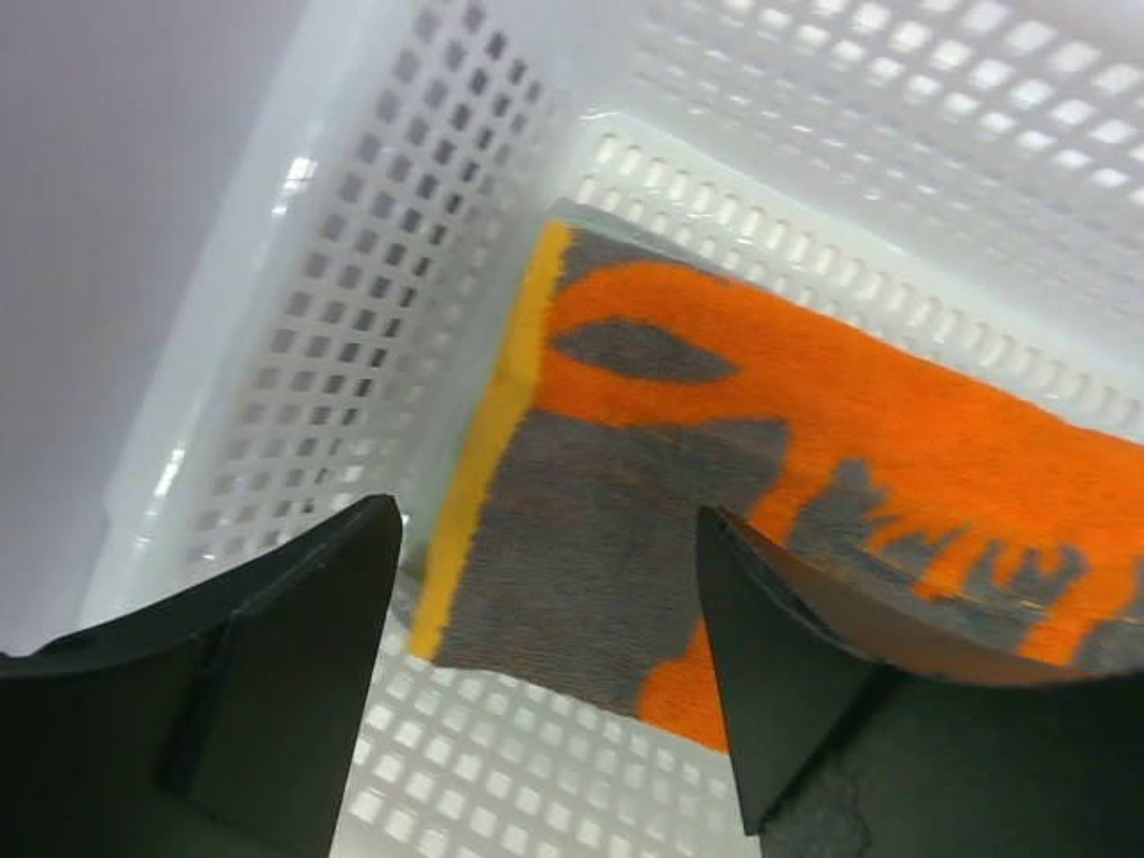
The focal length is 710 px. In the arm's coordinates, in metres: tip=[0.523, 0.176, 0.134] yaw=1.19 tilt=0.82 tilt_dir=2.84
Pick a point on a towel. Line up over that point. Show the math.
Towel: pixel (662, 388)
Spot straight below the gripper: (571, 483)
Gap right in the picture ≈ 0.026 m
Gap up in the picture ≈ 0.027 m
Picture right, in the arm's axes = (cos(yaw), sin(yaw)) = (cos(1.19), sin(1.19)) = (0.372, 0.928)
Picture up, in the arm's axes = (-sin(yaw), cos(yaw)) = (-0.928, 0.372)
Move = gap right × picture right + gap up × picture up = 0.026 × (0.372, 0.928) + 0.027 × (-0.928, 0.372) = (-0.015, 0.034) m
Target = tip + move = (0.523, 0.176) + (-0.015, 0.034) = (0.508, 0.210) m
Distance to move = √((-0.015)² + 0.034²) = 0.037 m
Lined up before the move (within 0.02 m)? 0.037 ≥ 0.02, so no
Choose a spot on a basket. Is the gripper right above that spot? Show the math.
Basket: pixel (919, 170)
Spot straight below the gripper: (571, 483)
Gap right in the picture ≈ 0.101 m
Gap up in the picture ≈ 0.092 m
Picture right, in the arm's axes = (cos(yaw), sin(yaw)) = (cos(1.19), sin(1.19)) = (0.372, 0.928)
Picture up, in the arm's axes = (-sin(yaw), cos(yaw)) = (-0.928, 0.372)
Move = gap right × picture right + gap up × picture up = 0.101 × (0.372, 0.928) + 0.092 × (-0.928, 0.372) = (-0.048, 0.128) m
Target = tip + move = (0.523, 0.176) + (-0.048, 0.128) = (0.475, 0.304) m
Distance to move = √((-0.048)² + 0.128²) = 0.137 m
Lined up (within 0.02 m)? 0.137 ≥ 0.02, so no
